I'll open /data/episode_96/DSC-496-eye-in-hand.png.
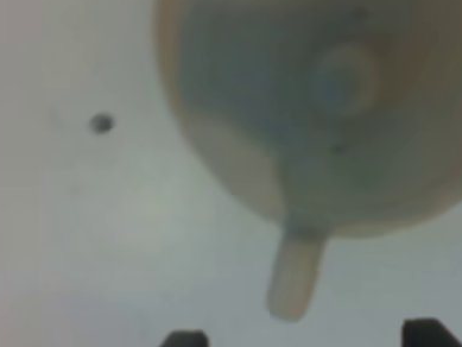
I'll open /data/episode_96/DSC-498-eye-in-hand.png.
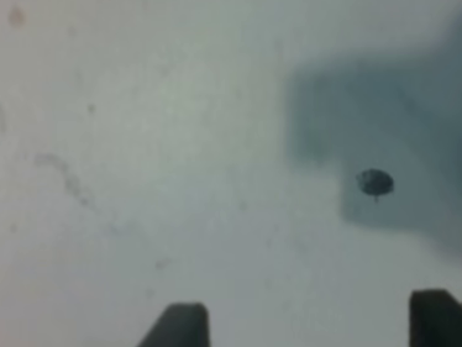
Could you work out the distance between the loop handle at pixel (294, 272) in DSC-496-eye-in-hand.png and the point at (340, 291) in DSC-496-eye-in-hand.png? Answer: Approx. 1.6 cm.
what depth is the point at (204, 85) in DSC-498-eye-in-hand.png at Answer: Approx. 16.7 cm.
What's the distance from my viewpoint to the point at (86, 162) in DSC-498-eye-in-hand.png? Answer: Approx. 18.0 cm.
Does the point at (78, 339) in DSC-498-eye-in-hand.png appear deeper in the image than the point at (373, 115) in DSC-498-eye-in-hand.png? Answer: Yes.
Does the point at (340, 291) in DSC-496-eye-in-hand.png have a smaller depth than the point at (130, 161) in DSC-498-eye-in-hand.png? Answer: No.
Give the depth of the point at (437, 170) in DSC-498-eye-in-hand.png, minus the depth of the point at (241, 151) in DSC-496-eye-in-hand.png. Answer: -6.3 cm.
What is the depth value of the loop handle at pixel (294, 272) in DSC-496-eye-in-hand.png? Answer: Approx. 23.4 cm.
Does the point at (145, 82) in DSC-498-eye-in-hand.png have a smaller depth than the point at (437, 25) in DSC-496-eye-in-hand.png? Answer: Yes.
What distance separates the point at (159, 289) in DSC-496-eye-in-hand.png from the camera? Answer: Approx. 24.2 cm.
